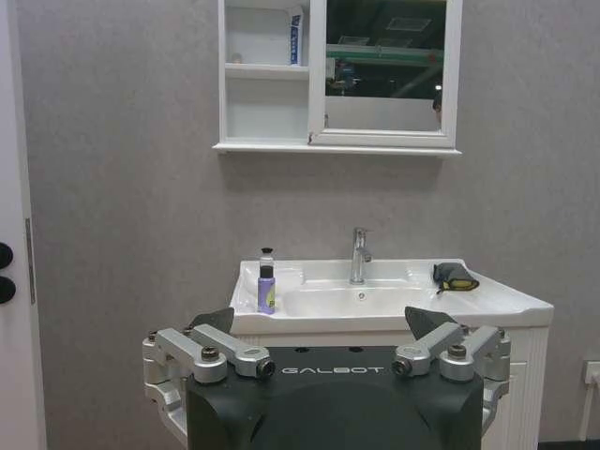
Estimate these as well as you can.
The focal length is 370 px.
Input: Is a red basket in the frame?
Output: no
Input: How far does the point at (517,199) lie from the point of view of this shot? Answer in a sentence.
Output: The point at (517,199) has a depth from the camera of 1.35 m.
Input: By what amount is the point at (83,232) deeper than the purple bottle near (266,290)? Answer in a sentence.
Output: Behind the purple bottle near (266,290), at a greater camera distance, sits the point at (83,232), by 0.31 m.
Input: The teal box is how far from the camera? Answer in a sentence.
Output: I don't see a teal box.
